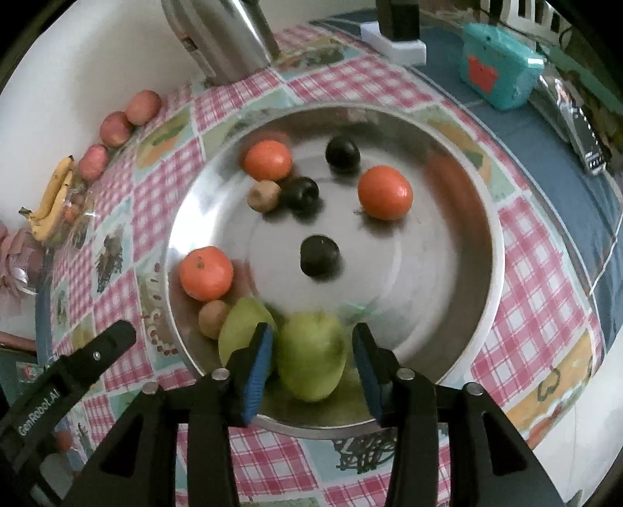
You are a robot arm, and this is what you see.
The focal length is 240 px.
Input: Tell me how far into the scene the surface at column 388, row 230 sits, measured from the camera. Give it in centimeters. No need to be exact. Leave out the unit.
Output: 16
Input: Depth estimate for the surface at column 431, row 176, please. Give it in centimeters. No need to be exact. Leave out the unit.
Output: 14
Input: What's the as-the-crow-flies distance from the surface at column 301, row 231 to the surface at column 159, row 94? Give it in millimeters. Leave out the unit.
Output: 467
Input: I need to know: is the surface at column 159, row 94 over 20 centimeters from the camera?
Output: Yes
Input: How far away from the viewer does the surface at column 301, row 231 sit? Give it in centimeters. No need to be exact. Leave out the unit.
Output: 17
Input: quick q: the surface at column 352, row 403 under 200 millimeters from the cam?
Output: Yes
